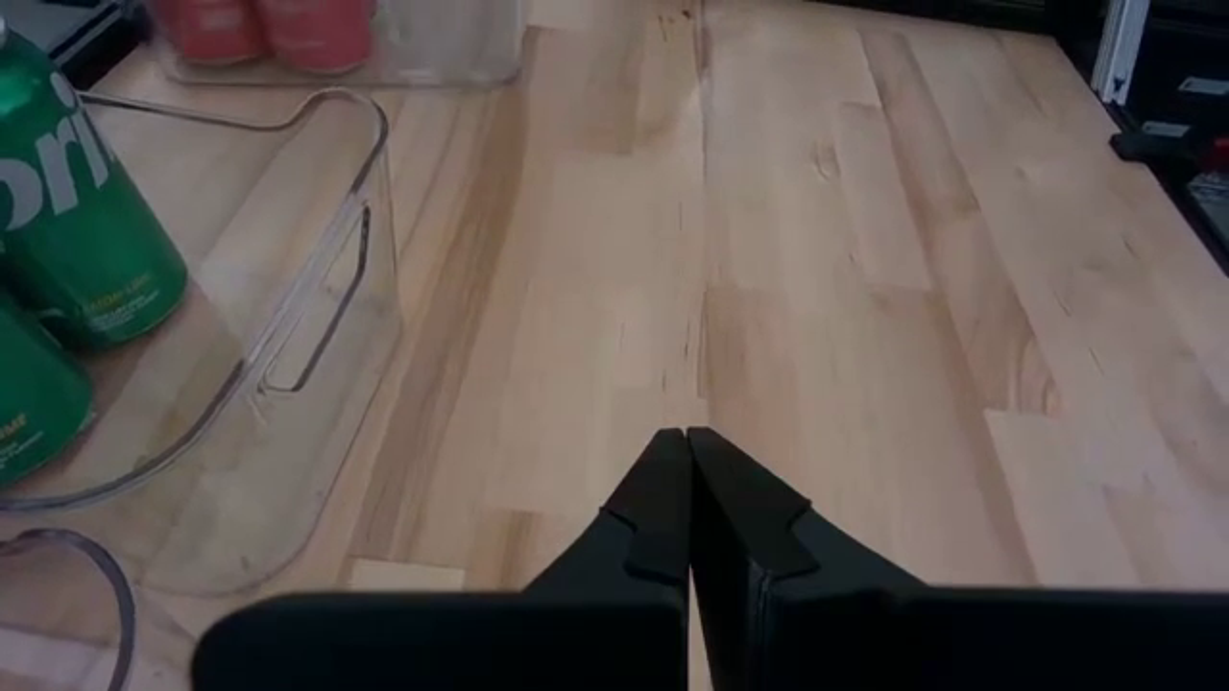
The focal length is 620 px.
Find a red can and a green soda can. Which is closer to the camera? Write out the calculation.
Red can: pixel (317, 29), depth ≈ 39.0 cm
Green soda can: pixel (91, 262), depth ≈ 24.6 cm
Depths: 24.6 < 39.0
Closer to the camera: green soda can
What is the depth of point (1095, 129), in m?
0.483
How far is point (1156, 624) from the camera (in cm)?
3.4
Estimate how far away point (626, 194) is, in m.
0.378
